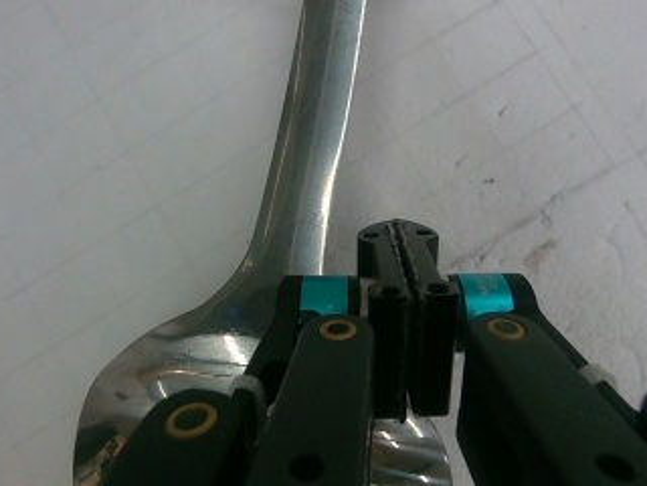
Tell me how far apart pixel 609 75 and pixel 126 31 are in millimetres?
145

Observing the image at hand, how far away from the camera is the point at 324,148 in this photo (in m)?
0.129

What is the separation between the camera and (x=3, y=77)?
0.142 meters

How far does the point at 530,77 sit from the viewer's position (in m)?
0.123

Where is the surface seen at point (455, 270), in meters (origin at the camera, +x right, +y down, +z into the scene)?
(0.037, 0.008, 0.122)

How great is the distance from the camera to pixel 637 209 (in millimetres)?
117

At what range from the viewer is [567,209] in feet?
0.392

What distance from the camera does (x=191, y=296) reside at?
130 millimetres

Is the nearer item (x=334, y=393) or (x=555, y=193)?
(x=334, y=393)

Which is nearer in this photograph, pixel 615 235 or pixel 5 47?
pixel 615 235

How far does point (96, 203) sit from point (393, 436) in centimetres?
10.7

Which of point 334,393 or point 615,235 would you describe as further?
point 615,235

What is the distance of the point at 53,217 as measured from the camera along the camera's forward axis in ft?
0.449

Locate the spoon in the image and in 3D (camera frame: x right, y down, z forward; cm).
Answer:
[310,183], at (-0.4, -1.7, 12.8)

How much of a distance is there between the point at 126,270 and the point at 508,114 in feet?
0.395

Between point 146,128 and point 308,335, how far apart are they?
9.8 cm

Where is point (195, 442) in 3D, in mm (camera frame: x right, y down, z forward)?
(-15, 23, 52)

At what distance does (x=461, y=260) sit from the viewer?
0.122m
